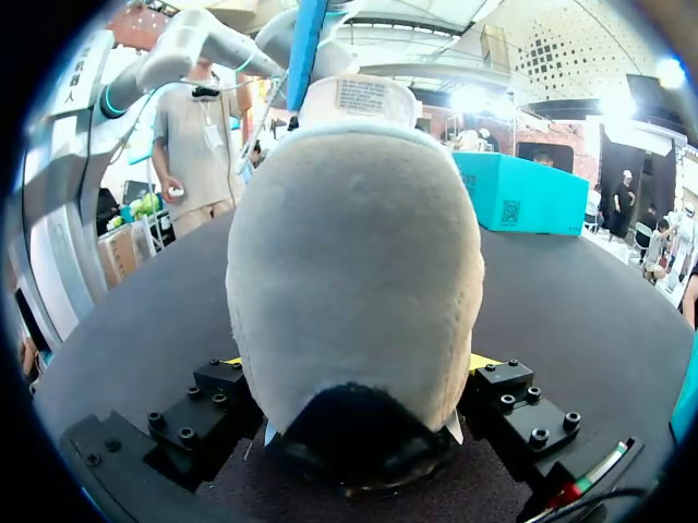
deeper of point (484, 326) and point (502, 108) ... point (502, 108)
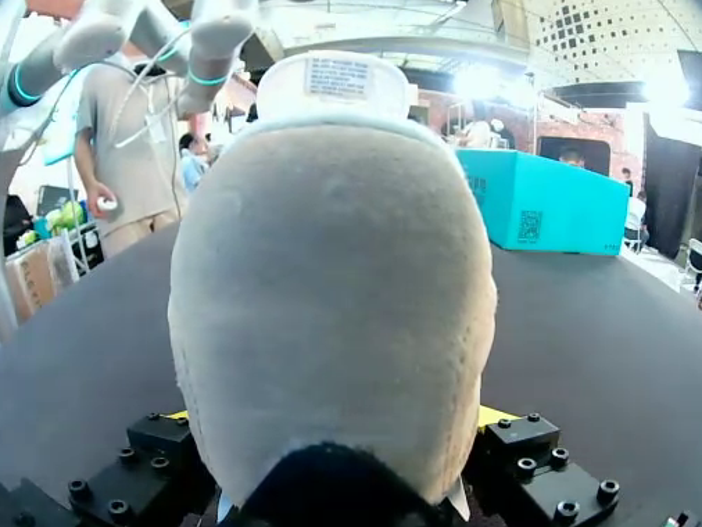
deeper of point (196, 315) and point (562, 118) ... point (562, 118)
